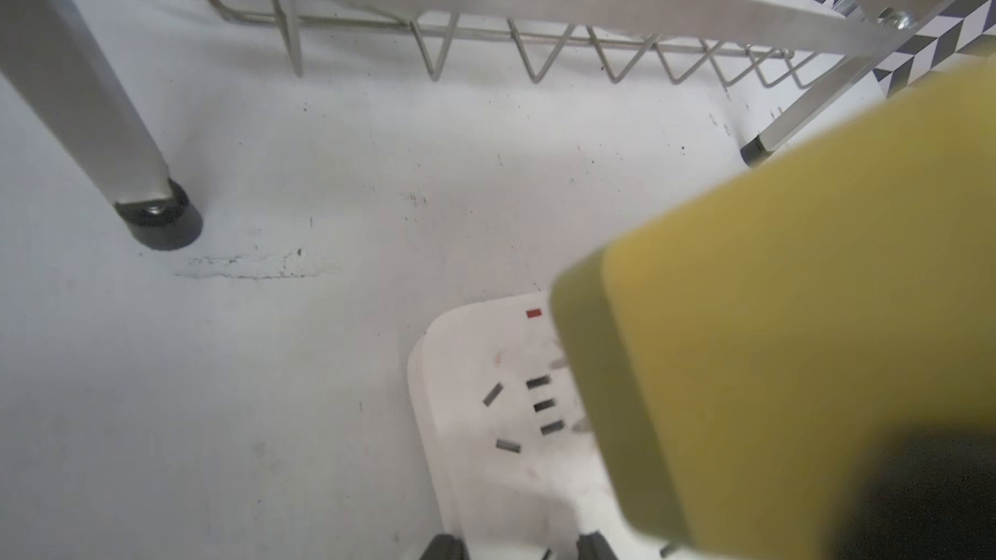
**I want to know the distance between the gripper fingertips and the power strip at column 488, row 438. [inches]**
0.8 in

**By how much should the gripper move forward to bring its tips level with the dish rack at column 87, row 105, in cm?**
1.3 cm

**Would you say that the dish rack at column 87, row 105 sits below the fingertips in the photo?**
no

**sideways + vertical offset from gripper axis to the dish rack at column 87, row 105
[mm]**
71 mm to the left, then 90 mm up

